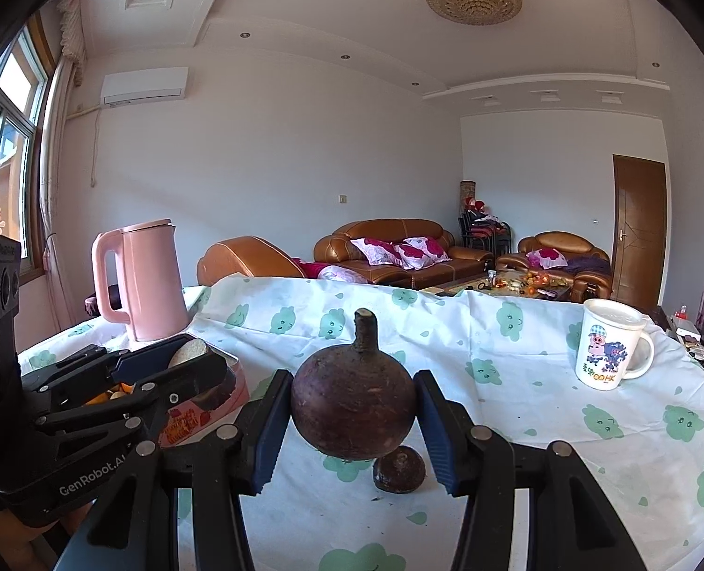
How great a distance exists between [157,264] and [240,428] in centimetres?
48.1

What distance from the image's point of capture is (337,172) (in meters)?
2.99

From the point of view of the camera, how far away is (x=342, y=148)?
2968 mm

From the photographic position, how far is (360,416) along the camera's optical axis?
0.09m

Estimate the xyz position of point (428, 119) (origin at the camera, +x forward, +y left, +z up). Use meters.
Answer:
(3.737, -1.157, 2.545)

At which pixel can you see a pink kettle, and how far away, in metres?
(142,280), 0.414 metres

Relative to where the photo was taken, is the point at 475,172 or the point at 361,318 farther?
the point at 475,172

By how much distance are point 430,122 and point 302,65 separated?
217.2 cm

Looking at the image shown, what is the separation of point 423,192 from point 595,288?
2.61 metres

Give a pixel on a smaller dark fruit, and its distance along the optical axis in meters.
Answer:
[398,470], 0.170 meters

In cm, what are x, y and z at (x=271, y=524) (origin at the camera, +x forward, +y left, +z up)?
(13.9, 5.5, -16.2)

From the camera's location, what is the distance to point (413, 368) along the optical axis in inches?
13.45

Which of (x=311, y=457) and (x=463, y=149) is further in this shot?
(x=463, y=149)

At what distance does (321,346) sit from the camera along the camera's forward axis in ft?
1.34

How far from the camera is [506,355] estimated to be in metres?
0.36

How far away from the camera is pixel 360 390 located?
0.313 feet

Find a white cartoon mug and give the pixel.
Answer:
(608,350)

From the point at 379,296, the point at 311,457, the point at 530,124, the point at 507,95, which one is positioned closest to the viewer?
the point at 311,457

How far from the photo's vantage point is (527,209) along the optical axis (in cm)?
363.1

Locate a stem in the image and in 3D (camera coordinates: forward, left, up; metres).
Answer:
(366, 335), at (0.104, -0.006, -0.018)

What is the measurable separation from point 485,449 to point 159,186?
2.65 m
